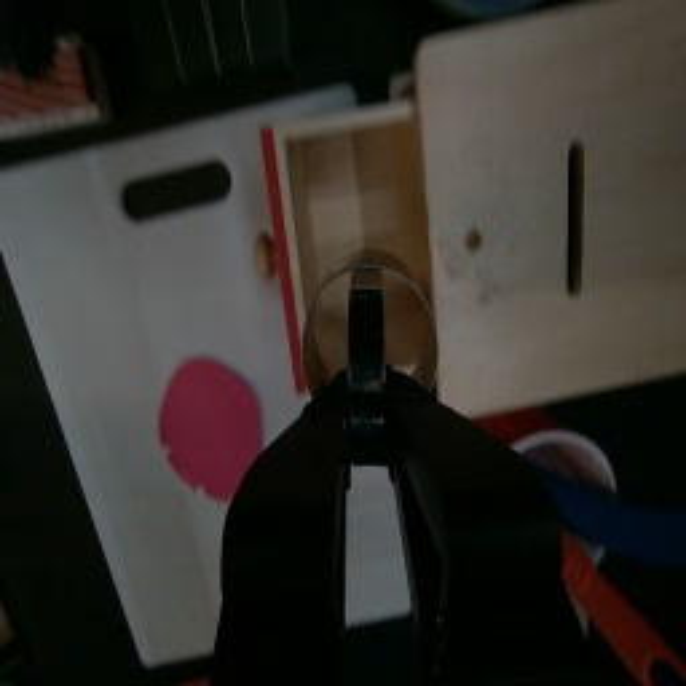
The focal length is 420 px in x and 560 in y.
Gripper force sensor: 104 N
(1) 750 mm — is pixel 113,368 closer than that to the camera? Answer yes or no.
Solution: yes
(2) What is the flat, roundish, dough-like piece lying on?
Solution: It is lying on a white board with a handle slot.
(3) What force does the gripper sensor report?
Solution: 104 N
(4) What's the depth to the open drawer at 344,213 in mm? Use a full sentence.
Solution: The estimated depth of the open drawer at 344,213 from the camera is 296 mm.
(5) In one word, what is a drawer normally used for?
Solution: Storage
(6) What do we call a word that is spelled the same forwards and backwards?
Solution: A word spelled the same both ways is called a palindrome.
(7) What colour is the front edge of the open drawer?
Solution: Red
